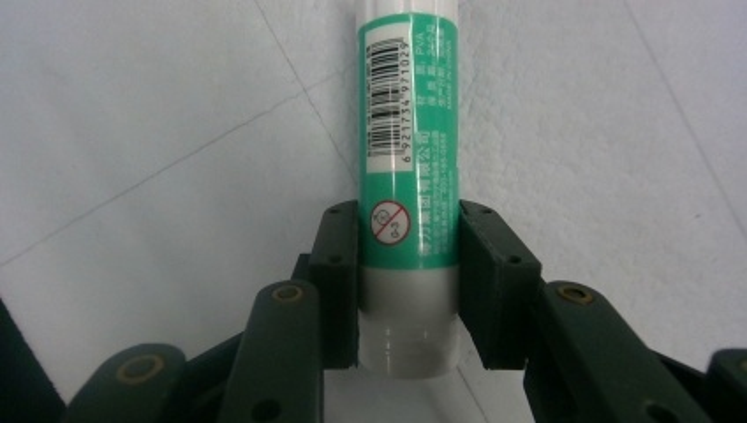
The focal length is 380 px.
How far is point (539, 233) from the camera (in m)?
0.11
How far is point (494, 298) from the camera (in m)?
0.07
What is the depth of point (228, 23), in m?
0.11
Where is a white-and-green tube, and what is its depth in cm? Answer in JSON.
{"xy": [406, 27], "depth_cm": 7.5}
